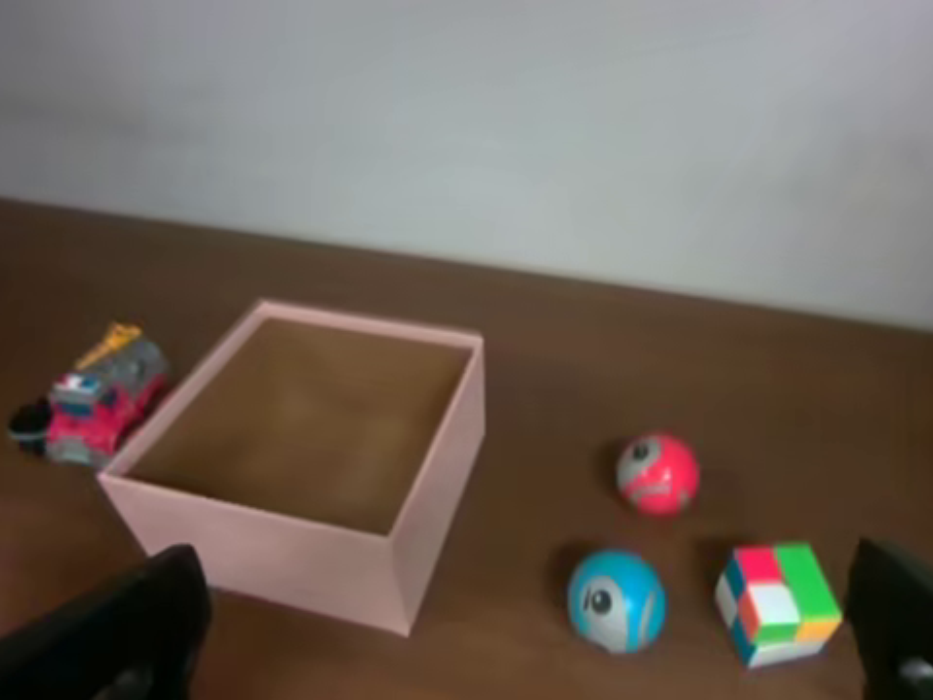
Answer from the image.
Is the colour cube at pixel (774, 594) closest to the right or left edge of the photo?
right
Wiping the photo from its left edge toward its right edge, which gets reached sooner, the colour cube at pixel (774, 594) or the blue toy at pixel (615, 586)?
the blue toy
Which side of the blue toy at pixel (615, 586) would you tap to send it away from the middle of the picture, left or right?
left
